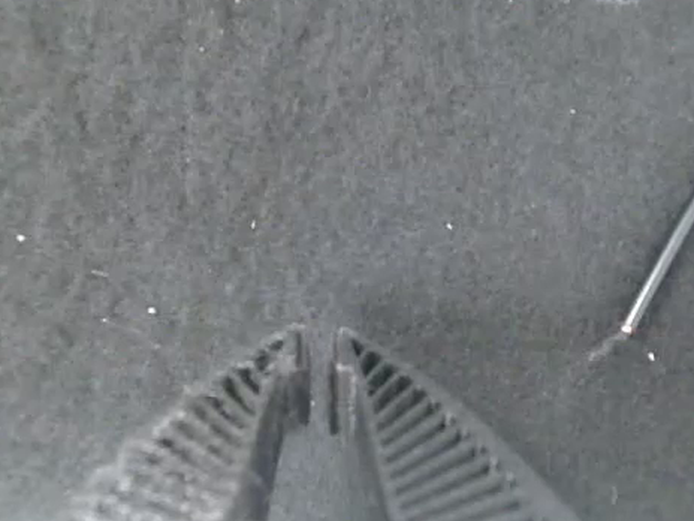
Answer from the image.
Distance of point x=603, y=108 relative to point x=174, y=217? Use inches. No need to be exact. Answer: approx. 4 inches
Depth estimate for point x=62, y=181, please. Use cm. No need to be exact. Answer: approx. 15 centimetres
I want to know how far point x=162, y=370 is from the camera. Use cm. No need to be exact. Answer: approx. 14 centimetres
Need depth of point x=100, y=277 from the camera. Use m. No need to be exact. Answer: approx. 0.15 metres
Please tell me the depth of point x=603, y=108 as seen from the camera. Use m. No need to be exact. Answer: approx. 0.14 metres
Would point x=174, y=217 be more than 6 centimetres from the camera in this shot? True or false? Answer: true
